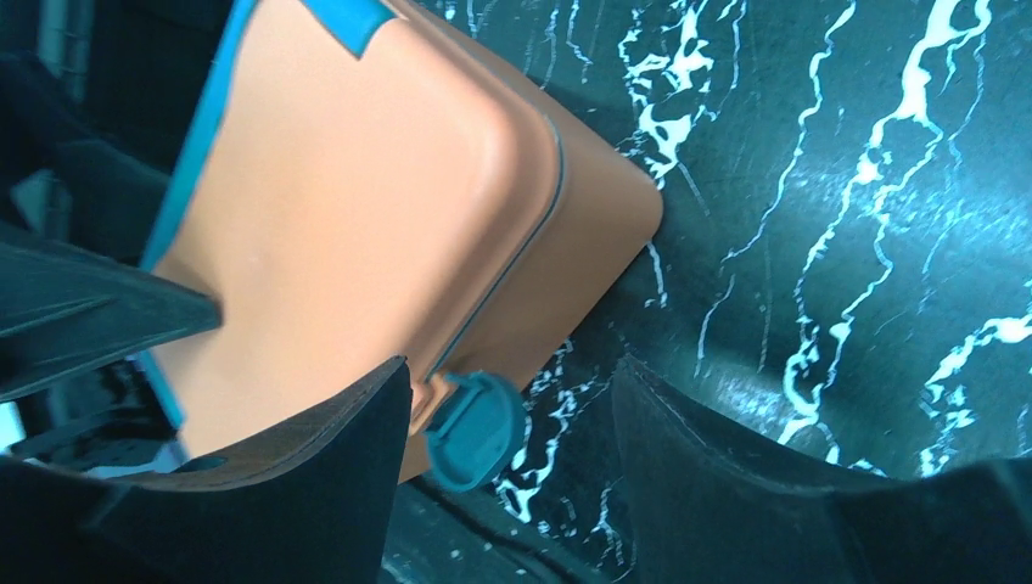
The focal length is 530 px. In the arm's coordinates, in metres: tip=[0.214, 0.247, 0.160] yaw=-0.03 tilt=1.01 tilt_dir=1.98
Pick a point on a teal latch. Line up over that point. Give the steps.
Teal latch: pixel (475, 428)
Where the gripper would land: (670, 332)
Gap right in the picture ~ -0.043 m
Gap up in the picture ~ -0.032 m
Picture right, in the arm's axes = (cos(yaw), sin(yaw)) = (cos(-0.03), sin(-0.03)) = (1.000, -0.030)
Picture up, in the arm's axes = (-sin(yaw), cos(yaw)) = (0.030, 1.000)
Move = gap right * picture right + gap up * picture up = -0.043 * (1.000, -0.030) + (-0.032) * (0.030, 1.000) = (-0.044, -0.031) m
New position = tip + move = (0.214, 0.247) + (-0.044, -0.031) = (0.170, 0.216) m
Distance to move = sqrt((-0.044)**2 + (-0.031)**2) = 0.054 m
Lined up already (within 0.02 m)? 0.054 >= 0.02, so no
